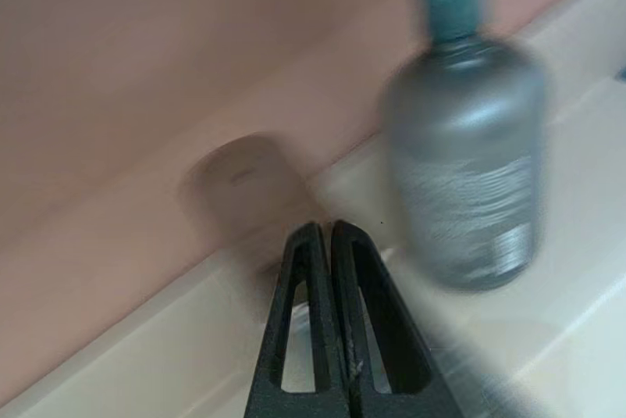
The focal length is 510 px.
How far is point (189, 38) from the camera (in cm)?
23.0
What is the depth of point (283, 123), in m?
0.280
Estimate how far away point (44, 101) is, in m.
0.212
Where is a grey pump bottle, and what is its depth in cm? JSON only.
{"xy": [463, 101], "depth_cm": 21.7}
